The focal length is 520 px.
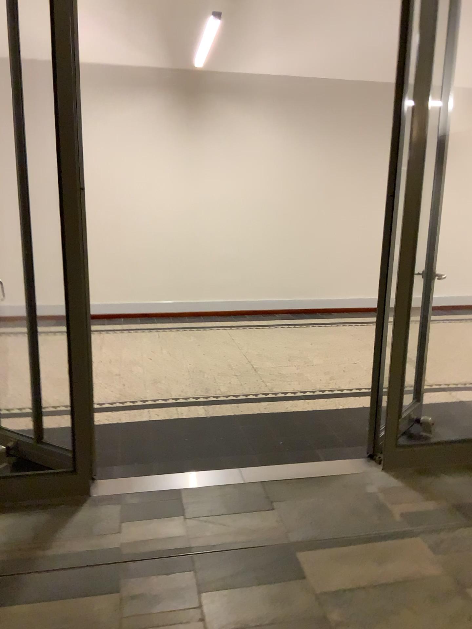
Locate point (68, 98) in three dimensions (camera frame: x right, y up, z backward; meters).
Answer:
(-0.77, 0.96, -2.41)

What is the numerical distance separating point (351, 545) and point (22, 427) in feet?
7.26

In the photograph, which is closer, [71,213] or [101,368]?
[71,213]

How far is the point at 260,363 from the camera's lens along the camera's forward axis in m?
4.80

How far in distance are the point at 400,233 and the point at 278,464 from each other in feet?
4.87

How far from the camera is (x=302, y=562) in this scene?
225cm

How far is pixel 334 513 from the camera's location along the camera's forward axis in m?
2.60

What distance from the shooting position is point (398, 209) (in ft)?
9.24

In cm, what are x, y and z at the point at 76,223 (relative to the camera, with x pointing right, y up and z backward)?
(-75, 40, -247)

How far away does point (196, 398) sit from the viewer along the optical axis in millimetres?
3992

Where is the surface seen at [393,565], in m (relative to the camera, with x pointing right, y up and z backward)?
(0.68, -1.11, -2.26)

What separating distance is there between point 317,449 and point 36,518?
1.65 metres

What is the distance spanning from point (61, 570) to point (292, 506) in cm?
113

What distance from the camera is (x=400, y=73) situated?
2.69 meters

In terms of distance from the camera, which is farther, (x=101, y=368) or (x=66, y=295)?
(x=101, y=368)

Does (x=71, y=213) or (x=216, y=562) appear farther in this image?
(x=71, y=213)

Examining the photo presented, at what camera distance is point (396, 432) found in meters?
3.01

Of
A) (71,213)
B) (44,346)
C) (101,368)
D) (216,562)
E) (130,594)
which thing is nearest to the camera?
(130,594)

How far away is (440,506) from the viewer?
2.69 m

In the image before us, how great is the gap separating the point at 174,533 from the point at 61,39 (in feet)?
7.78

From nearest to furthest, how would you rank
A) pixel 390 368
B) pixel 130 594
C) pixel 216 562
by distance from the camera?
pixel 130 594, pixel 216 562, pixel 390 368

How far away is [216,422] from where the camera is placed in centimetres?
360

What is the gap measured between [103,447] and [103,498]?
548mm
